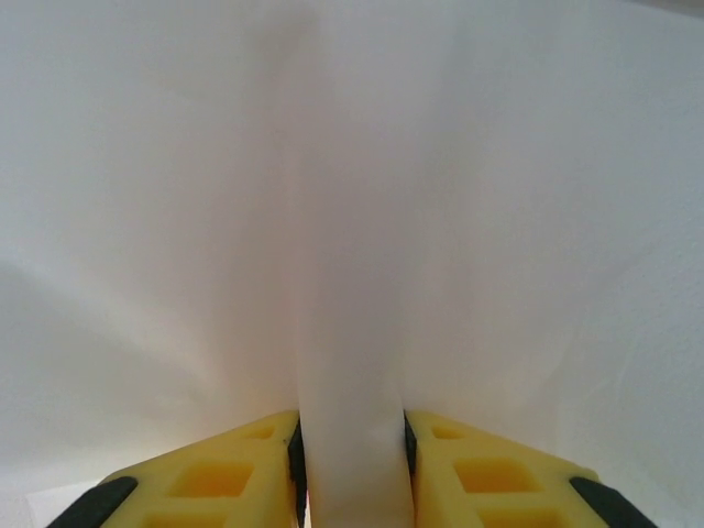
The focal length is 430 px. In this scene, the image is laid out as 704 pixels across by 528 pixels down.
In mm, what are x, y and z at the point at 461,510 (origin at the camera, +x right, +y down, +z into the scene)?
(14, 31, 56)

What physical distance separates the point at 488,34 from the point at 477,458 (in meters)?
0.102

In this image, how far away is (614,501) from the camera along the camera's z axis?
0.188 feet

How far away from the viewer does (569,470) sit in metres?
0.065

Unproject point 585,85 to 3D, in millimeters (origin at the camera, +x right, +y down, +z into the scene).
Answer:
(62, -49, 115)

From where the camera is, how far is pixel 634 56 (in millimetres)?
112

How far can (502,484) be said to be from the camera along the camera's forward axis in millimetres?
71

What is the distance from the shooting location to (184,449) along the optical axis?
73mm

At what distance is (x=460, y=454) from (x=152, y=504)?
0.046 metres

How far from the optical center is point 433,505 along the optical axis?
0.063 meters

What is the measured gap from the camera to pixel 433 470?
2.60 inches

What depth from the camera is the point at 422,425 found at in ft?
0.268

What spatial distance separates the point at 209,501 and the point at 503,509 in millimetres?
40

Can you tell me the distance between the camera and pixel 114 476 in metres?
0.065

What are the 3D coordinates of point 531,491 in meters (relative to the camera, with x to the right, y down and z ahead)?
(0.026, 0.032, 0.062)
